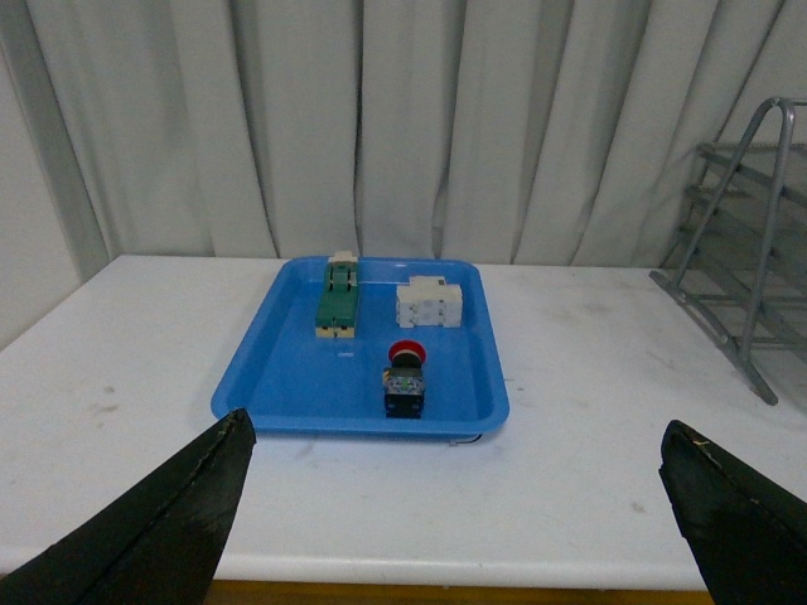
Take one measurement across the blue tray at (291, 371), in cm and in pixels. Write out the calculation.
True size ≈ 25.7 cm
Opposite edges: (242, 341), (497, 351)
Apparent size = √((497 - 242)² + (351 - 341)²) = 255 px
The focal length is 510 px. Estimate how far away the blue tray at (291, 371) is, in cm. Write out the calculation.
Distance from the camera = focal length · true size / apparent size = 510 · 25.7 / 255 = 51.4 cm
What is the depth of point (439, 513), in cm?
38.0
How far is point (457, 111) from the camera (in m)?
0.600
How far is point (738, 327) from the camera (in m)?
0.586
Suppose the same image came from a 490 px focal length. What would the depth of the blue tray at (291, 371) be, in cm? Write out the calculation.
Distance from the camera = focal length · true size / apparent size = 490 · 25.7 / 255 = 49.4 cm
